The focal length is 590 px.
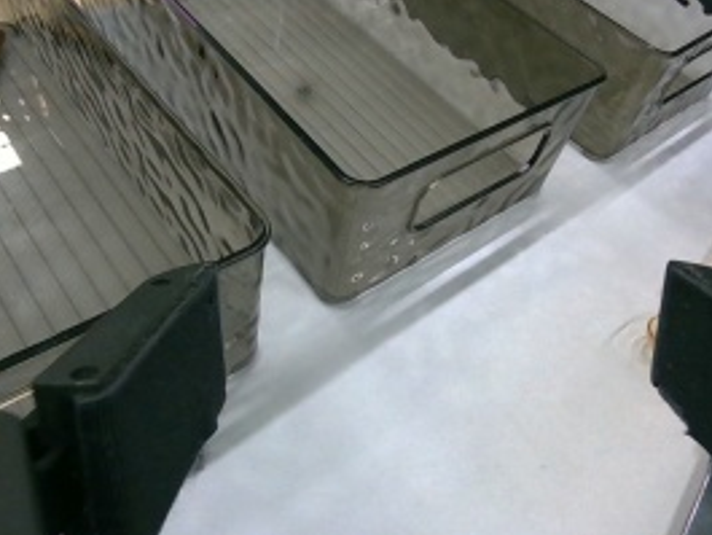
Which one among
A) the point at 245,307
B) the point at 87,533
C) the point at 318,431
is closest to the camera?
the point at 87,533

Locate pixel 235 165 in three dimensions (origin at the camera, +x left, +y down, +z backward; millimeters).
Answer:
(54, -46, -268)

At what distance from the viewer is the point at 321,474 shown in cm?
21.3

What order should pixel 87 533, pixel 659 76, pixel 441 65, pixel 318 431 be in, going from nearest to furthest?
1. pixel 87 533
2. pixel 318 431
3. pixel 659 76
4. pixel 441 65

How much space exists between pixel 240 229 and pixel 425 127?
173 millimetres

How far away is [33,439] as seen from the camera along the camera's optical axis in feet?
0.222

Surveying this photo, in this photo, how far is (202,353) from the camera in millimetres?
89

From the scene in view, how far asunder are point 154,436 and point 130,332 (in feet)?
0.044

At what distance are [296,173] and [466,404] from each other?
114 mm

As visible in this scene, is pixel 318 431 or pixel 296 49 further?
pixel 296 49

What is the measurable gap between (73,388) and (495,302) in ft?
0.740

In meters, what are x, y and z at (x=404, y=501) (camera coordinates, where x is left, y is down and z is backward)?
(-0.018, 0.084, -0.211)

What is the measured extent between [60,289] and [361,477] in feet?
0.459

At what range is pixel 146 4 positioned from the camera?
0.269 m

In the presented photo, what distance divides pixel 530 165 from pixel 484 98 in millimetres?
69

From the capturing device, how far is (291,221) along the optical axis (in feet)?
0.805

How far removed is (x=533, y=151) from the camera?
282 mm

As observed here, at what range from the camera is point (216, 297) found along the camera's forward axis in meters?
0.094

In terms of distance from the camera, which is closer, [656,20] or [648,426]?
[648,426]

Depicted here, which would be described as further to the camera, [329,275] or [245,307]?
[329,275]

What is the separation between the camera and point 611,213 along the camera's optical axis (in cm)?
31.6

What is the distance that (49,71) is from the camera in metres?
0.315

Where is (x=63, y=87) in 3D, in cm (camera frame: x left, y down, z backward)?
(15.1, -9.3, -30.8)
